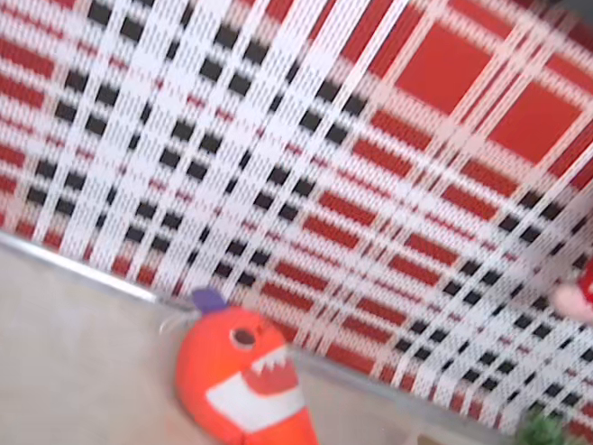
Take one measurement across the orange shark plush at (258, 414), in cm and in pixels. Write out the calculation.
Physical size: about 8.6 cm
Endpoints: (207, 431), (303, 400)
Size in the image = sqrt((303 - 207)^2 + (431 - 400)^2) = 101 px
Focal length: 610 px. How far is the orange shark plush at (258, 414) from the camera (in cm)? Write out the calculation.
Distance from the camera = focal length * physical size / size in the image = 610 * 8.6 / 101 = 51.9 cm
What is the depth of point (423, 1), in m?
0.545
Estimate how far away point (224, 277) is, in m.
0.722
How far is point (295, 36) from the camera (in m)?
0.563
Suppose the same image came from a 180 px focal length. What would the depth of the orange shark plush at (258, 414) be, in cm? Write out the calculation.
Distance from the camera = focal length * physical size / size in the image = 180 * 8.6 / 101 = 15.3 cm
